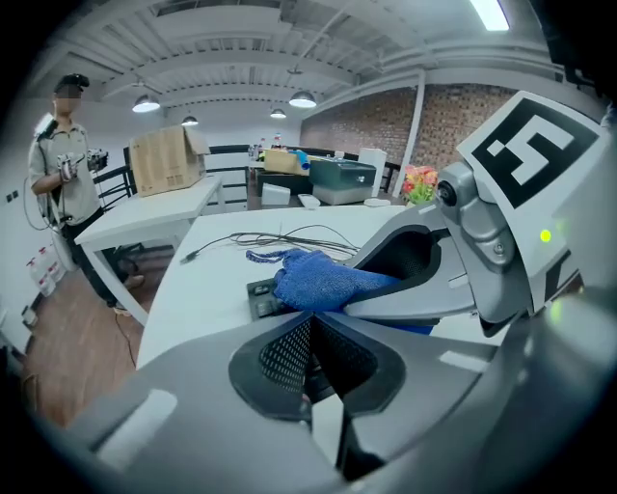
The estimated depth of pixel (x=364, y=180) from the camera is 498 mm.
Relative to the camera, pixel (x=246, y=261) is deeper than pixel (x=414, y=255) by 99 mm.
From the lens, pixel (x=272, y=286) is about 154 mm away.
